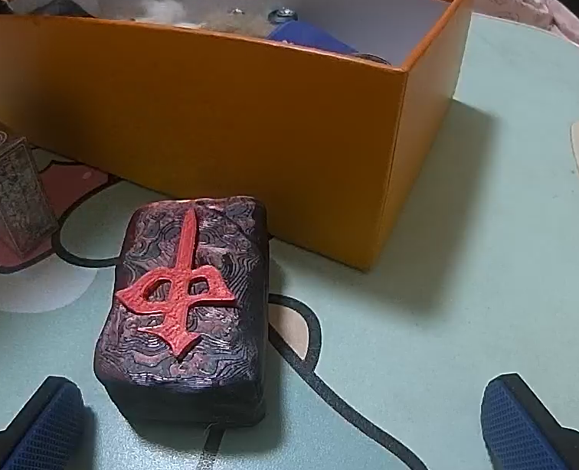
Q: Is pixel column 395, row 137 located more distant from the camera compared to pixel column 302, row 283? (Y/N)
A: N
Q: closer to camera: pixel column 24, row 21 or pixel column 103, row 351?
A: Pixel column 103, row 351
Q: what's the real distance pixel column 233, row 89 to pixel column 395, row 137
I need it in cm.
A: About 4.3 centimeters
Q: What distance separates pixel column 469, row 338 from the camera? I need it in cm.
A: About 12.6 centimeters
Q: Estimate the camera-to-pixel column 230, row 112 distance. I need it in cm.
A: About 12.4 centimeters
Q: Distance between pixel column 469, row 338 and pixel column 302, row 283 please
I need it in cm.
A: About 5.1 centimeters
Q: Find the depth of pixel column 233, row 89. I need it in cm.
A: About 11.8 centimeters
